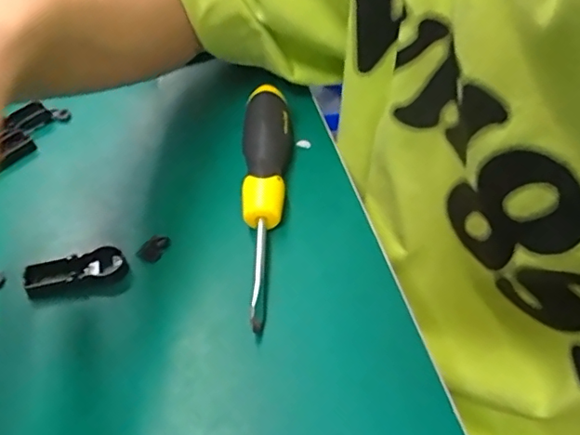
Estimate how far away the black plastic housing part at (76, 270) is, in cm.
30.4
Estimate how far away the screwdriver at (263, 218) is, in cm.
32.9
